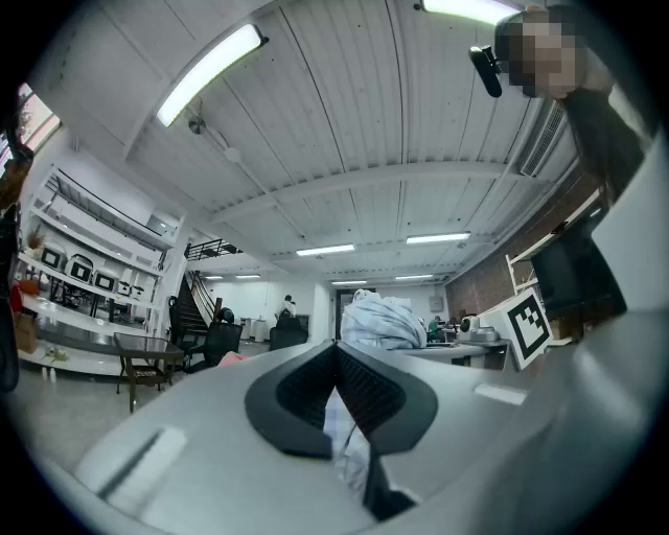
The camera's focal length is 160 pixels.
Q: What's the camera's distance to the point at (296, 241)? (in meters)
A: 3.748 meters
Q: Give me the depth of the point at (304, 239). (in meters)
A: 3.648 meters
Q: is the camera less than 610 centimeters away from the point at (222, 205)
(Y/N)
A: Y
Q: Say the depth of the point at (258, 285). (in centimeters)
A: 508.6 centimeters
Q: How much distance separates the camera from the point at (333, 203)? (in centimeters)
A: 250.8 centimeters
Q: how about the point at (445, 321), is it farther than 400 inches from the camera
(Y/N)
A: N
